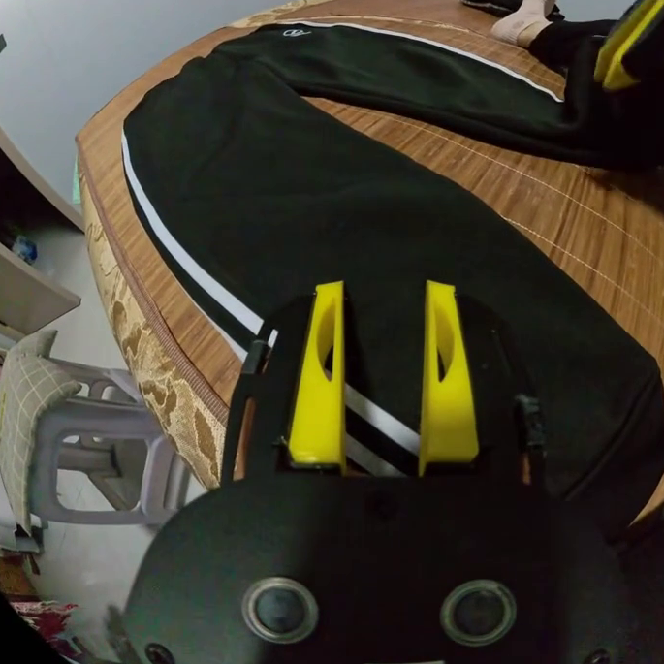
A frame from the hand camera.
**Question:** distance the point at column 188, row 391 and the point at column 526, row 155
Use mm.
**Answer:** 445 mm

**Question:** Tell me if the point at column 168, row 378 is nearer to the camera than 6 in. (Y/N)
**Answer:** N

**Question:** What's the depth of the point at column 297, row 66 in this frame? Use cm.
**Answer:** 34.7 cm

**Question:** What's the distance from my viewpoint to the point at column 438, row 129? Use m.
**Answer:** 0.265 m

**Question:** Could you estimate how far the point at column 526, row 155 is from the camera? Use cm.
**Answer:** 22.7 cm

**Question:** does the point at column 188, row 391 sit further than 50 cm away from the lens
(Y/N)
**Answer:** N

